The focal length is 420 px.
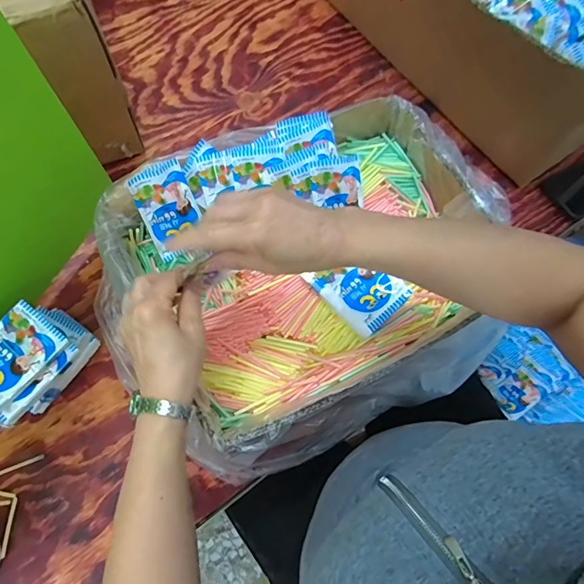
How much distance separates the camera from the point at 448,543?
25.9 cm

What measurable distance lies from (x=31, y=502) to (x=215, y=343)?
29.9cm

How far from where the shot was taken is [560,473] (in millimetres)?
255

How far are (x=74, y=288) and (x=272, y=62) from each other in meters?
0.51

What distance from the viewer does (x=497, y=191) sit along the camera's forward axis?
0.60 metres

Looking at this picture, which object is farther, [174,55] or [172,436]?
[174,55]

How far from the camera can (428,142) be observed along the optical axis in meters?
0.53

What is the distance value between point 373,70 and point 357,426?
1.959 feet

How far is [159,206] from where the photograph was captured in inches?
18.29

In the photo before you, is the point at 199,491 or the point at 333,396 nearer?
the point at 333,396

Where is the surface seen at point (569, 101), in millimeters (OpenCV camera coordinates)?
(333, -230, 529)

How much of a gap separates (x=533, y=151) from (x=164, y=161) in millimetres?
504

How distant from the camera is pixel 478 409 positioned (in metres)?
0.66

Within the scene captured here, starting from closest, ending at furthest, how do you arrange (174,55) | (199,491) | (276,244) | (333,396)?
(276,244) → (333,396) → (199,491) → (174,55)

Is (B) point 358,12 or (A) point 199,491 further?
(B) point 358,12

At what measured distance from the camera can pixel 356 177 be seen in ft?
1.65

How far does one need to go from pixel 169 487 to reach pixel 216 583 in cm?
90.4

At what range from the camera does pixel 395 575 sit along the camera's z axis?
251 millimetres

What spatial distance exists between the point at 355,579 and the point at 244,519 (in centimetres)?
38.1

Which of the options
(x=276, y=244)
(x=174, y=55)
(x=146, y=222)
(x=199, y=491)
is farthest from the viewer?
(x=174, y=55)

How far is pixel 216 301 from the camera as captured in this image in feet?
1.68

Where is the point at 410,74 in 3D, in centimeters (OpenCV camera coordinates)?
(20.2, -37.4, 73.4)

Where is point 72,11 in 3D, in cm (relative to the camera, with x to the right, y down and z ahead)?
(-22.7, -29.0, 42.2)
